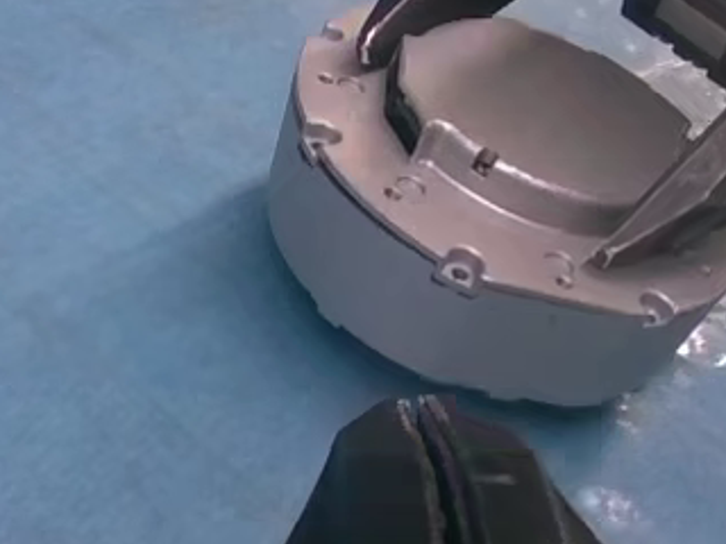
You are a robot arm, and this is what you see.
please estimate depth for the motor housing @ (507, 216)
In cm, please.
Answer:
15.1
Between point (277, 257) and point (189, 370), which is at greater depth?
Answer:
point (277, 257)
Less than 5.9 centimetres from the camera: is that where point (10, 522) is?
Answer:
No.
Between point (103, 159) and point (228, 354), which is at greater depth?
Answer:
point (103, 159)
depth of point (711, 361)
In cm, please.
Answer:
19.5
